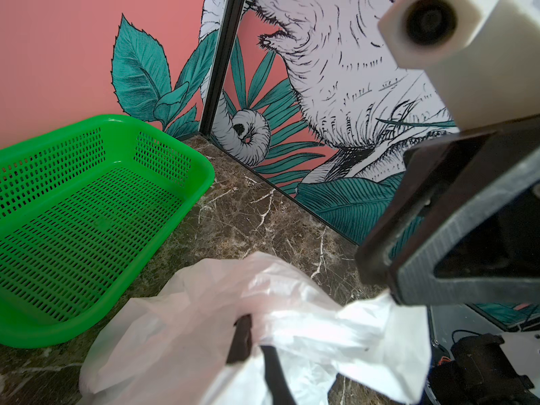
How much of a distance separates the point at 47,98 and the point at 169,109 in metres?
0.287

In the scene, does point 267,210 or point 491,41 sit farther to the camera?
point 267,210

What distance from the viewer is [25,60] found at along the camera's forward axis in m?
0.294

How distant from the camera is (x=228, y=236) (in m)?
0.489

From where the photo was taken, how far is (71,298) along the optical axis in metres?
0.293

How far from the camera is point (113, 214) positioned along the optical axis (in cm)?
40.1

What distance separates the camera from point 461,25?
98 mm

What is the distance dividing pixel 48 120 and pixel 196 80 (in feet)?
1.243

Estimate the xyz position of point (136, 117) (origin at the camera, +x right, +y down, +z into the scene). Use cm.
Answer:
(-32.5, -19.4, 51.7)

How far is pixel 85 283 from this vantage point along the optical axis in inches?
12.26

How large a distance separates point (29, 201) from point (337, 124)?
660 mm

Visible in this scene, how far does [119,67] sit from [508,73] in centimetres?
55.1

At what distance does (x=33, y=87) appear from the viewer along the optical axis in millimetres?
317

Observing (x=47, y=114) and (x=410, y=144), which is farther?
(x=410, y=144)

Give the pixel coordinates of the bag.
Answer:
(211, 315)

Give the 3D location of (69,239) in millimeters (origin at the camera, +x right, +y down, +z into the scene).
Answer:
(-325, 57, 339)

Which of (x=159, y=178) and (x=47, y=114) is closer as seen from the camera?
(x=47, y=114)

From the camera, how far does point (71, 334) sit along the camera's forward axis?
0.206m
